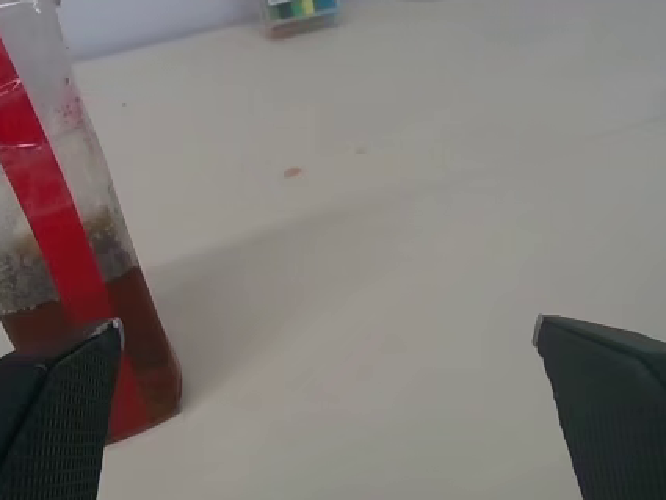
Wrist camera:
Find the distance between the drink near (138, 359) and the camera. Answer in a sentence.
Looking through the camera, the drink near (138, 359) is about 7.3in away.
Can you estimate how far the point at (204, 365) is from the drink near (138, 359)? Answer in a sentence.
distance from the drink near (138, 359) to the point at (204, 365) is roughly 1.5in
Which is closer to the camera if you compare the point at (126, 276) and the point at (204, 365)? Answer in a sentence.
Of the point at (126, 276) and the point at (204, 365), nearest the camera position is the point at (126, 276).
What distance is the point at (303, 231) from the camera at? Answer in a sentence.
Seen from the camera, the point at (303, 231) lies at a depth of 11.3in.
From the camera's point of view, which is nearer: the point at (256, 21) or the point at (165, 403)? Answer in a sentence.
Of the point at (256, 21) and the point at (165, 403), the camera is closer to the point at (165, 403).
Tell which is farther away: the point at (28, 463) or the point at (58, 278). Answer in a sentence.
In terms of distance to the camera, between the point at (28, 463) and the point at (58, 278) the larger belongs to the point at (58, 278).
